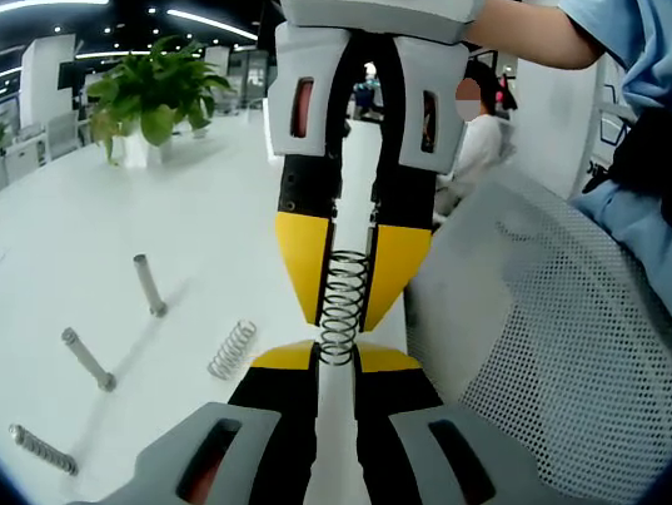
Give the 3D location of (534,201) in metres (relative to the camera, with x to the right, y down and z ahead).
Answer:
(0.161, -0.037, 0.167)

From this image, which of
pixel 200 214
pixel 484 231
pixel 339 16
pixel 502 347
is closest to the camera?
pixel 339 16

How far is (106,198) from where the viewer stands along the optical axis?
1.103 ft

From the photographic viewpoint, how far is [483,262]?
0.20 meters

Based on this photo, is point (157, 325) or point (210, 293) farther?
point (210, 293)

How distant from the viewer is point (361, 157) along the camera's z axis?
0.69m

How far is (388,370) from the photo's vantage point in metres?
0.09

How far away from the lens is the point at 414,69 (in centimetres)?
8.4

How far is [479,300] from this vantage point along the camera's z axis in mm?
190

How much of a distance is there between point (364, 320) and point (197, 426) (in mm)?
75

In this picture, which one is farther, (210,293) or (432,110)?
(210,293)

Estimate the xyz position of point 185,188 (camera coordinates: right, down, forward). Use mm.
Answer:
(-265, -108, 404)

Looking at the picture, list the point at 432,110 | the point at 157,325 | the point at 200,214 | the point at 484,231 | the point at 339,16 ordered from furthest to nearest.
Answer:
the point at 200,214 > the point at 484,231 > the point at 157,325 > the point at 432,110 > the point at 339,16

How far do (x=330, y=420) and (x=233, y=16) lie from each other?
18.862ft

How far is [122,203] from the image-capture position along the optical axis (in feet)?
1.09

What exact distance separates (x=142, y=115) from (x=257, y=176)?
0.931 feet

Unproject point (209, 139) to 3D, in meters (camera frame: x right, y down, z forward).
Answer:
(-0.412, -0.360, 0.735)

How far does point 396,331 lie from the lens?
22.0cm

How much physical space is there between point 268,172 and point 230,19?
5.37 metres

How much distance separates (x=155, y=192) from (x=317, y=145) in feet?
1.39

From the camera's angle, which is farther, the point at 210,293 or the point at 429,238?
the point at 210,293

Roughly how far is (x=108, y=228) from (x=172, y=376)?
0.27 metres

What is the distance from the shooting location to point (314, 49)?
0.268ft
